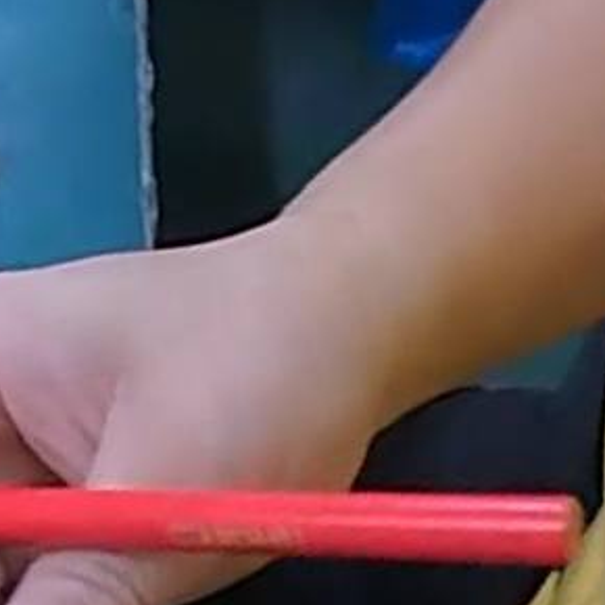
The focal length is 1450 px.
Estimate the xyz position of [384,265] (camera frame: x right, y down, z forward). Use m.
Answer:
(0.014, -0.006, 0.259)

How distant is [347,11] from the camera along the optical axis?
4.046ft

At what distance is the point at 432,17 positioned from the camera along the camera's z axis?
1298 mm

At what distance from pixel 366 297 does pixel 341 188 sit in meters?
0.03

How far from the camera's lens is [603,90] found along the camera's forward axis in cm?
30.8

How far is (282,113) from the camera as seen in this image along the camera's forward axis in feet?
4.02

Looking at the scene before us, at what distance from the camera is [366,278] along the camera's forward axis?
0.839 feet

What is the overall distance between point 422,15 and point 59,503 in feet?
3.65

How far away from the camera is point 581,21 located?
31.9 centimetres

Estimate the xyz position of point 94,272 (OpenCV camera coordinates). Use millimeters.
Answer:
(-36, -5, 250)

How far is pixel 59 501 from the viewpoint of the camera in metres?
0.22

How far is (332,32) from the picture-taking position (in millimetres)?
1234

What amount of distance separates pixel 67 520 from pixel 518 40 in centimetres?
15.4

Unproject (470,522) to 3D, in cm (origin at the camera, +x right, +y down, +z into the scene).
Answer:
(2.2, 2.9, 19.4)

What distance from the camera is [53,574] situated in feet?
0.72

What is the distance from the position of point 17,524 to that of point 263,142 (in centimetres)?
101.3
